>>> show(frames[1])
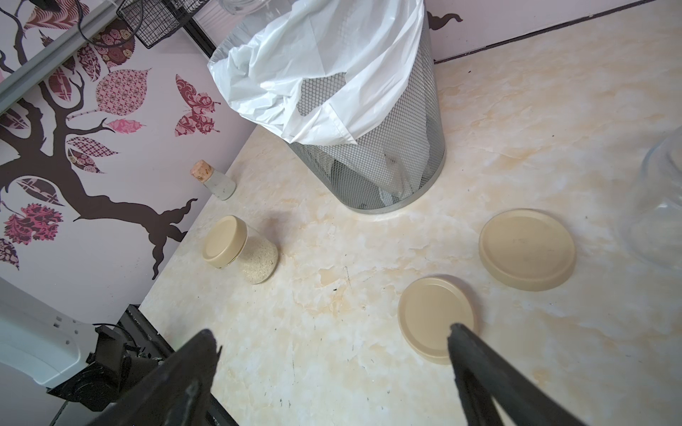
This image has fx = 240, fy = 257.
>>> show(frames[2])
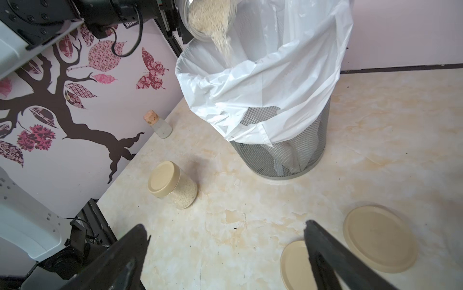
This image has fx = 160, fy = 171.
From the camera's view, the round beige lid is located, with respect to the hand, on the right.
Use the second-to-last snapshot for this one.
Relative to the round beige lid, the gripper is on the right.
